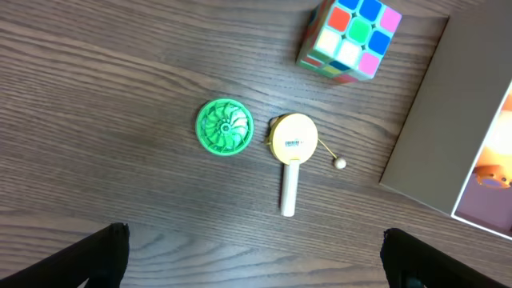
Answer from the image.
Tell the distance of the fingers tips to the yellow disc seen at x=294, y=133.
a) 6.4 in
b) 3.1 in
c) 13.2 in
Answer:
a)
How far sideways must you move the gripper to be aligned with the green disc seen at x=225, y=124?
a) 1.1 in to the right
b) 1.1 in to the left
Answer:
b)
Is the colour cube found on the right side of the jaws from the camera's view?
a) No
b) Yes
Answer:
b)
How far ahead of your fingertips is the green disc seen at x=225, y=124, counting only the way the gripper faces?
a) 12.3 in
b) 5.7 in
Answer:
b)
Estimate how much forward motion is left before the fingertips come level with the colour cube.
a) 3.7 in
b) 2.4 in
c) 9.5 in
d) 6.0 in
Answer:
d)
